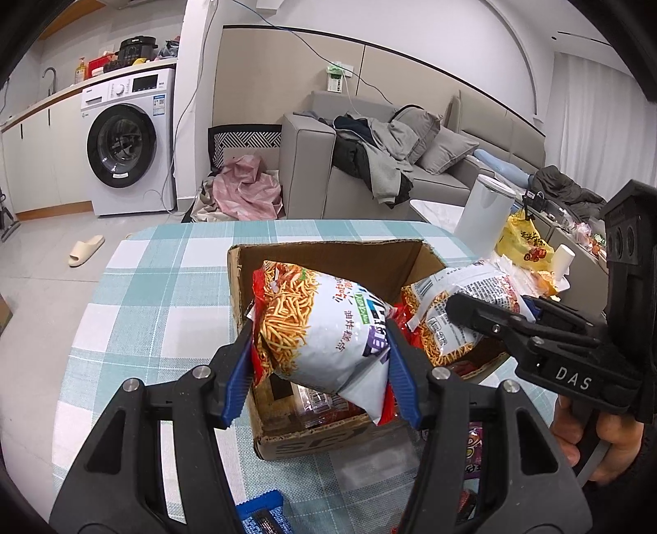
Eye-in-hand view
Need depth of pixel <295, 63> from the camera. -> Estimated at 4.6ft.
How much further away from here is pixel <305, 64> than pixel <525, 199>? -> Something like 2.3ft.
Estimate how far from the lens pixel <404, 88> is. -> Depth: 5.3ft.
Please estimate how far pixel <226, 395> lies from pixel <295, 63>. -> About 6.4ft apart.
